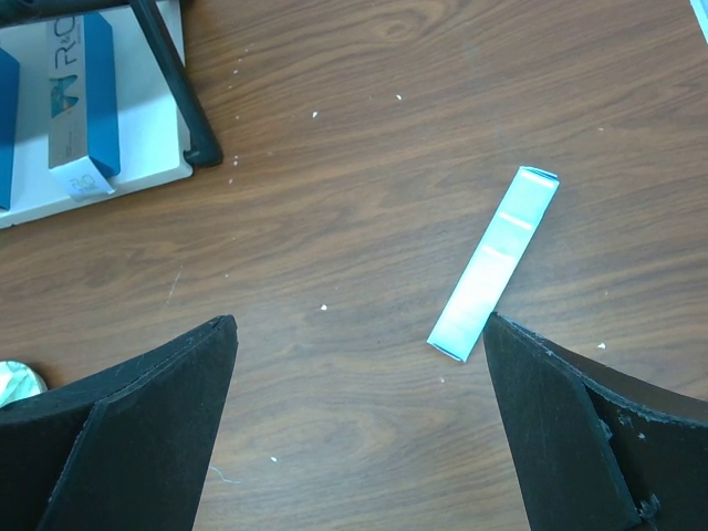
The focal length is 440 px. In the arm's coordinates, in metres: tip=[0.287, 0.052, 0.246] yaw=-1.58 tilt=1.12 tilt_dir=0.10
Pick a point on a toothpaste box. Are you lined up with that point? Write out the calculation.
Toothpaste box: pixel (84, 149)
Where the gripper would land if lowered straight down: (422, 355)
Error right in the image ≈ -0.301 m
Error up in the image ≈ 0.186 m
Image right, in the arm's axes = (cos(yaw), sin(yaw)) = (cos(-1.58), sin(-1.58)) = (-0.009, -1.000)
Image up, in the arm's axes = (-sin(yaw), cos(yaw)) = (1.000, -0.009)
Move = error right · image right + error up · image up = -0.301 · (-0.009, -1.000) + 0.186 · (1.000, -0.009) = (0.189, 0.299) m
New position = tip + move = (0.287, 0.052) + (0.189, 0.299) = (0.476, 0.351) m
Distance to move = √(0.189² + 0.299²) = 0.354 m
Lined up (within 0.02 m)? 0.354 ≥ 0.02, so no
